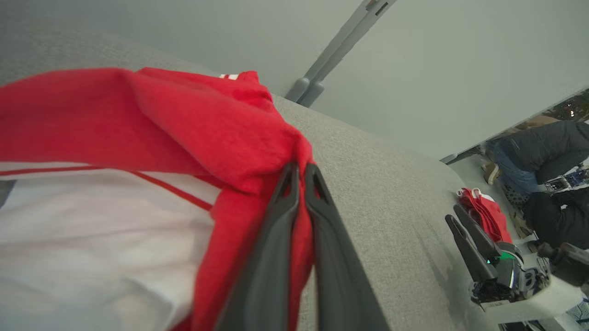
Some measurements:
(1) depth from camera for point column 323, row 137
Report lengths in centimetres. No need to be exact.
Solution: 29 cm.
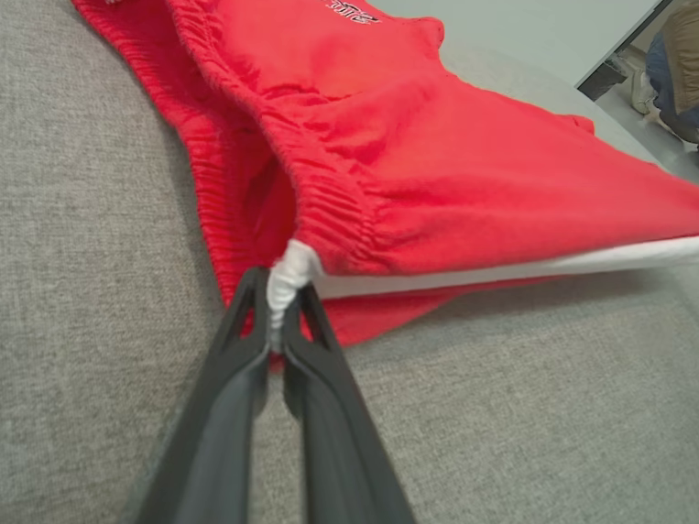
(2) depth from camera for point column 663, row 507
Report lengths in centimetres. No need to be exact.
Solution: 20 cm.
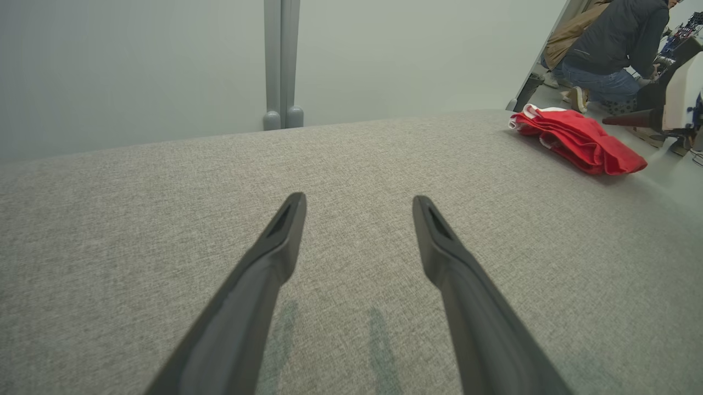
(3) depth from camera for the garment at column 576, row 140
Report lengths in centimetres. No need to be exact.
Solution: 32 cm.
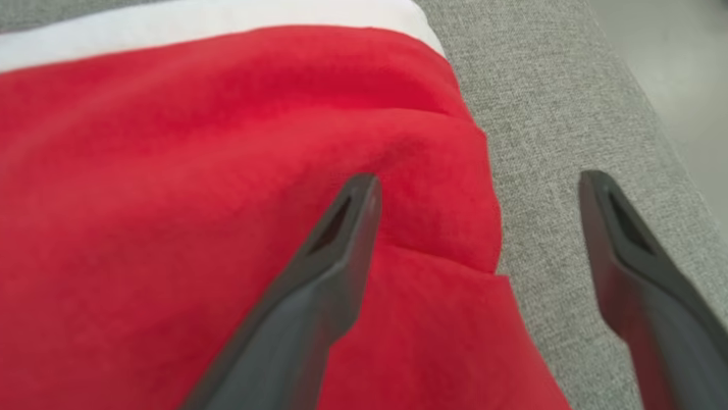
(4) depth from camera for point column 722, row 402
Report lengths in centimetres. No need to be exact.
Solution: 6 cm.
